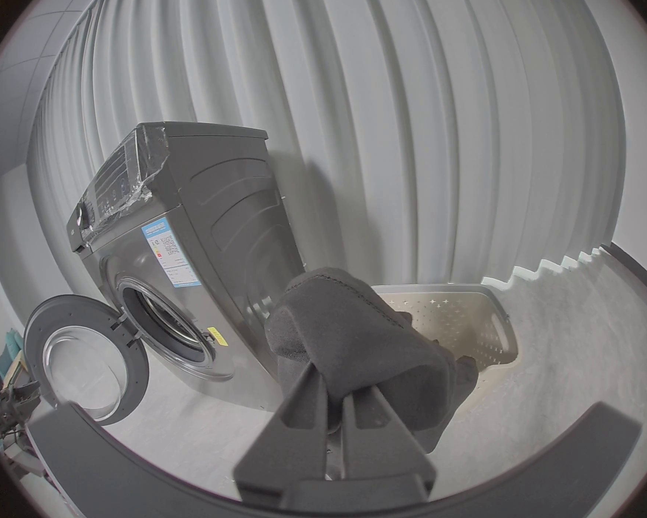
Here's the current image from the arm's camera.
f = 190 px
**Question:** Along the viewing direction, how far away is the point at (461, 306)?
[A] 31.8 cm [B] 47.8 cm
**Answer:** [B] 47.8 cm

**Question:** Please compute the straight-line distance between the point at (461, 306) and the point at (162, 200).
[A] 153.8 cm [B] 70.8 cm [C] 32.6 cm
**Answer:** [B] 70.8 cm

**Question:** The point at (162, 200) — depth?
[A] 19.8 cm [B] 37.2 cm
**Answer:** [A] 19.8 cm

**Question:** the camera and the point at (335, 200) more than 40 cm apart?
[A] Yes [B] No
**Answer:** [A] Yes

